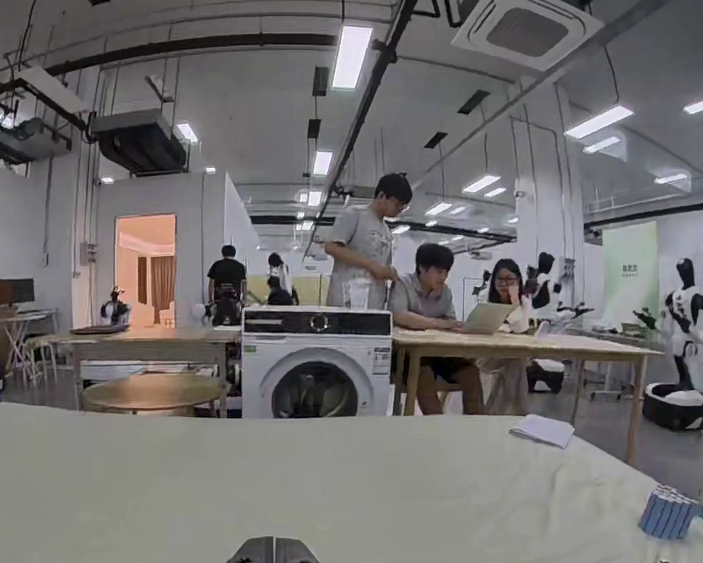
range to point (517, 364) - 8 feet
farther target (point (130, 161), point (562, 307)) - point (130, 161)
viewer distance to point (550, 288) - 13 feet
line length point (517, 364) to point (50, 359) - 16 feet
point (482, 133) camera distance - 23 feet
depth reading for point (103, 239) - 19 feet
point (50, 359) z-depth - 12 feet
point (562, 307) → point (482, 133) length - 15 feet
